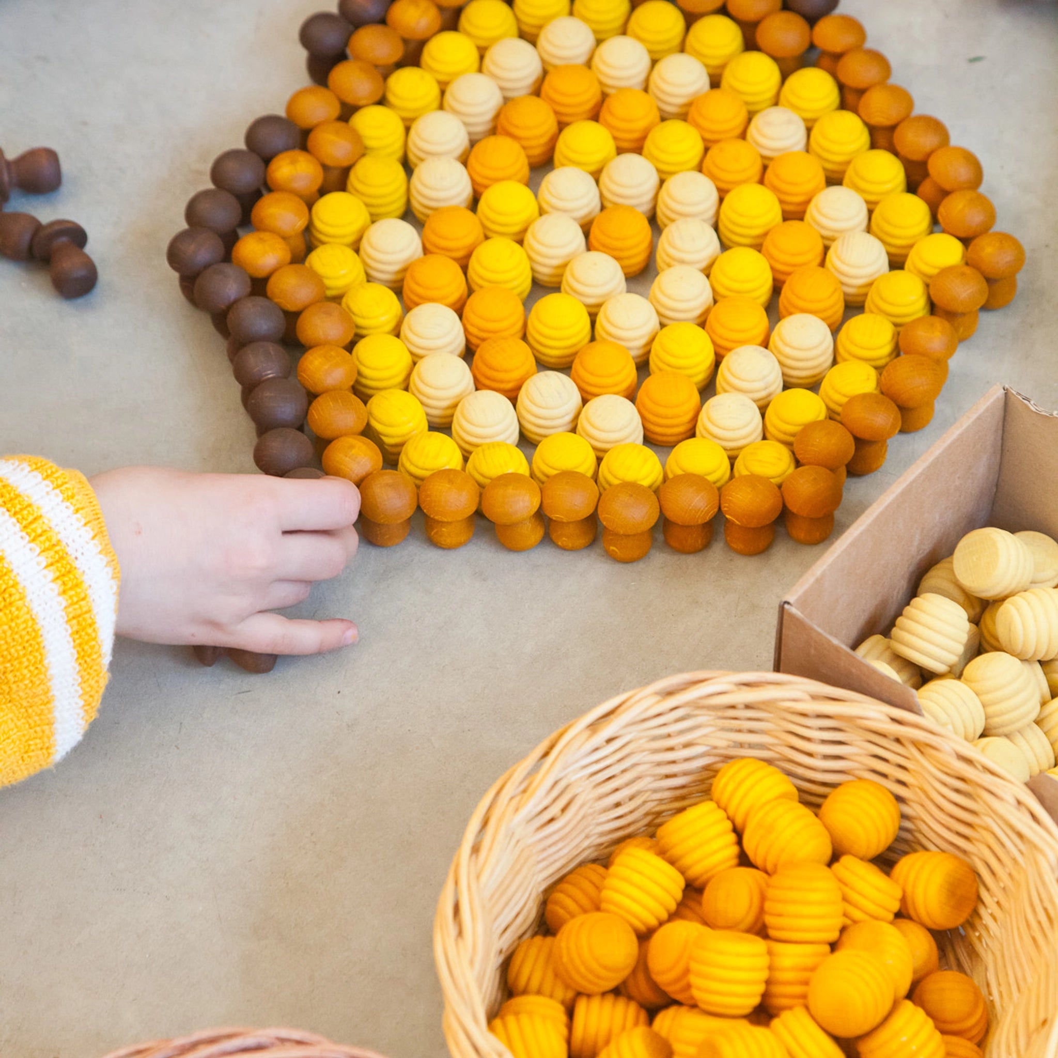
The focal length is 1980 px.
Between the spot at (798, 394) and the ridged wooden bead @ (641, 890), which is nearer the lens? Answer: the ridged wooden bead @ (641, 890)
Between the cream wooden beehive piece @ (1003, 691) and the spot at (1021, 183), which is nearer the lens? Answer: the cream wooden beehive piece @ (1003, 691)
How distant is the cream wooden beehive piece @ (1003, 691) from the ridged wooden bead @ (641, 890) (centimeters)? Round it. Answer: 13 centimeters
What's the distance to the spot at (725, 644) from the camera position (centimeters)? Round it. Answer: 63 centimeters
